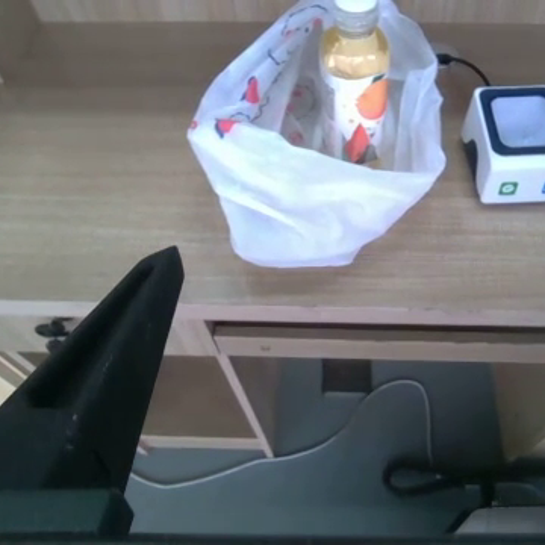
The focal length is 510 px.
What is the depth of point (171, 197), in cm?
53.7
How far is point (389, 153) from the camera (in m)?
0.542
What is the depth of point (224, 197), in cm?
43.6
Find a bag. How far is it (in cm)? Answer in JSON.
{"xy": [312, 205], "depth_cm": 43.3}
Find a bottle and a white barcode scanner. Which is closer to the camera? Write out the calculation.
Bottle: pixel (355, 55), depth ≈ 44.2 cm
White barcode scanner: pixel (520, 143), depth ≈ 49.9 cm
Compare the depths: 44.2 < 49.9
Closer: bottle
